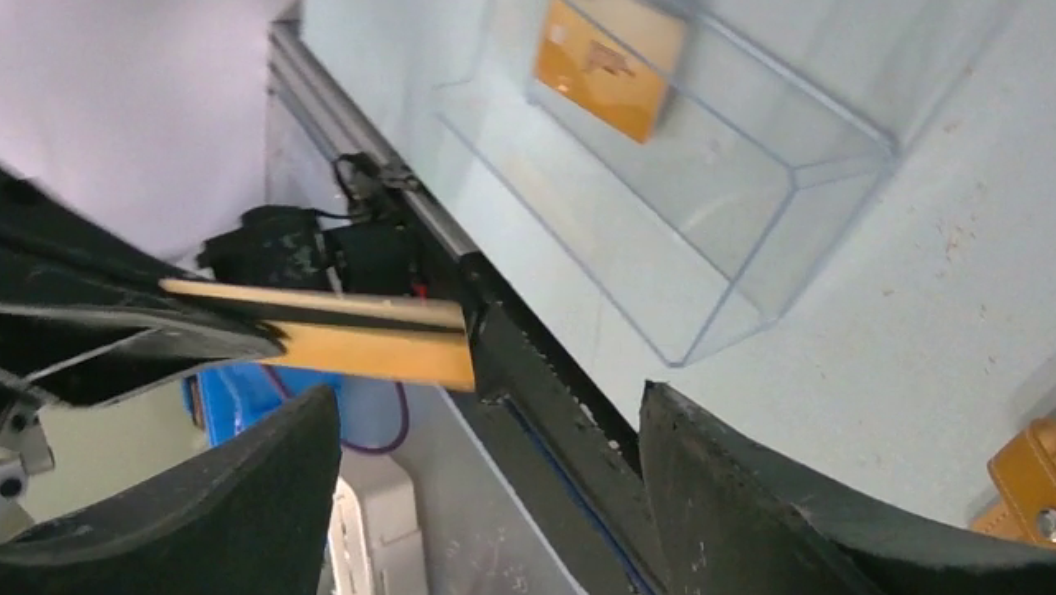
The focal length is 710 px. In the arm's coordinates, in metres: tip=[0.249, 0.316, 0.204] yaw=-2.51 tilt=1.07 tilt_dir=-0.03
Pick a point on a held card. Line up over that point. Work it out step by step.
Held card: at (364, 338)
Where the gripper would land: (924, 262)
Offset right in the picture ≈ -0.069 m
Offset up in the picture ≈ -0.010 m
Picture right, in the arm's axes = (cos(yaw), sin(yaw)) = (cos(-2.51), sin(-2.51)) = (-0.807, -0.590)
Picture up, in the arm's axes = (-sin(yaw), cos(yaw)) = (0.590, -0.807)
Move = offset right × picture right + offset up × picture up = -0.069 × (-0.807, -0.590) + (-0.010) × (0.590, -0.807) = (0.050, 0.049) m
Target = tip + move = (0.249, 0.316) + (0.050, 0.049) = (0.299, 0.365) m
Length of the move = √(0.050² + 0.049²) = 0.070 m
Already lined up (within 0.02 m)? 0.070 ≥ 0.02, so no
